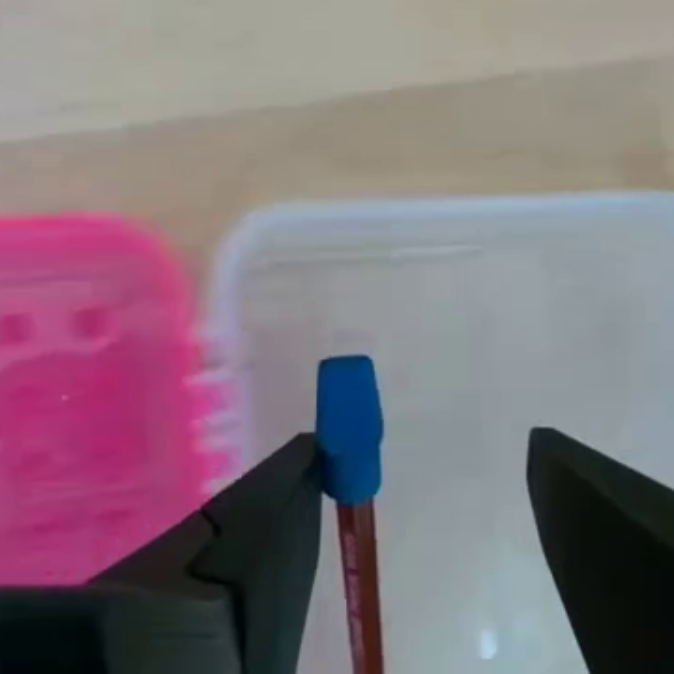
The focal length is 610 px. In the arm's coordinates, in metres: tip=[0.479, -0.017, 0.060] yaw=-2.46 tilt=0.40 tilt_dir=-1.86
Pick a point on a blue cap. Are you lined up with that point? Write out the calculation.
Blue cap: pixel (351, 431)
Going straight down, the gripper lands at: (338, 390)
Offset right in the picture: about -0.016 m (measured in the arm's xy plane; from this camera angle, the point appears right of the landing spot)
Offset up in the picture: about 0.006 m (measured in the arm's xy plane; from this camera angle, the point appears below the landing spot)
Picture right, in the arm's axes = (cos(yaw), sin(yaw)) = (cos(-2.46), sin(-2.46)) = (-0.777, -0.630)
Picture up, in the arm's axes = (-sin(yaw), cos(yaw)) = (0.630, -0.777)
Move = offset right * picture right + offset up * picture up = -0.016 * (-0.777, -0.630) + 0.006 * (0.630, -0.777) = (0.016, 0.005) m
Target = tip + move = (0.479, -0.017) + (0.016, 0.005) = (0.495, -0.012) m
Distance to move = sqrt(0.016^2 + 0.005^2) = 0.017 m
Lined up (within 0.02 m)? 0.017 < 0.02, so yes
